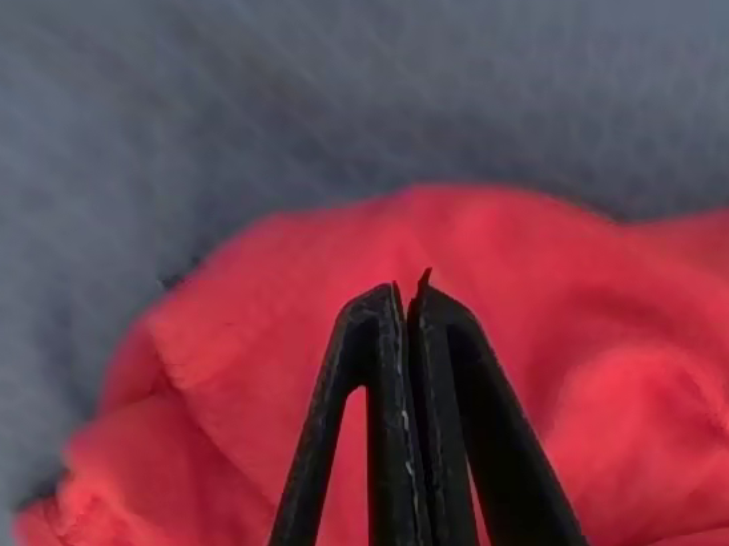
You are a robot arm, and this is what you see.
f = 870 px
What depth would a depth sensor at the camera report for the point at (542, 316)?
About 16.2 cm
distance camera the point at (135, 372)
About 16.0 cm
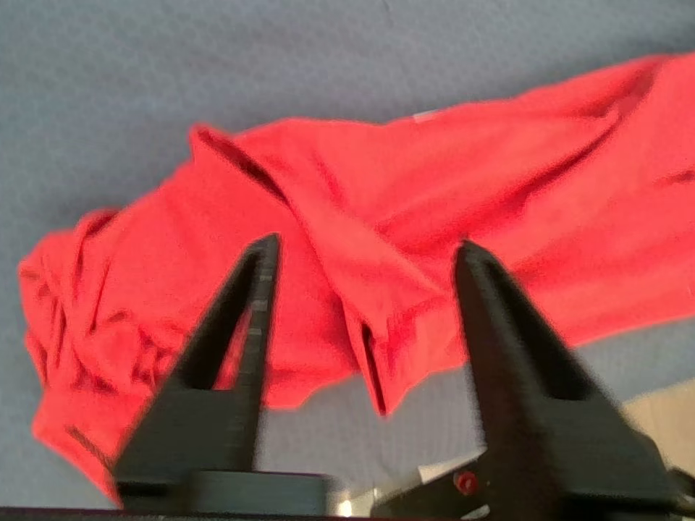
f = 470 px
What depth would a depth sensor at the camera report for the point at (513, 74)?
About 26.9 cm
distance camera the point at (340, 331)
About 21.9 cm
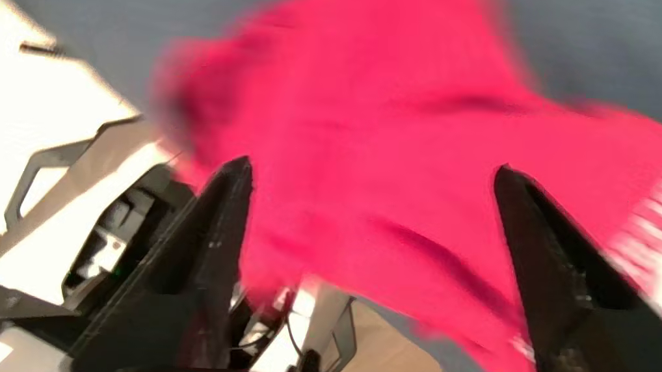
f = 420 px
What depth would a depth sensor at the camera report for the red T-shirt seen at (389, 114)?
About 21.2 cm
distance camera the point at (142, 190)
About 67.3 cm
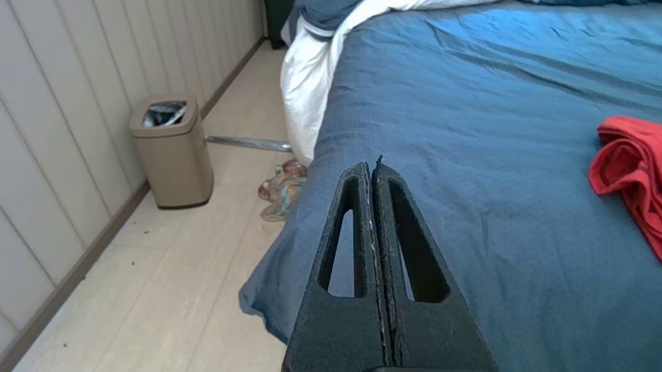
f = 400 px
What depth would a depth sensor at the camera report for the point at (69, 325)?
About 87.8 cm
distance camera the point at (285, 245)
About 40.2 cm
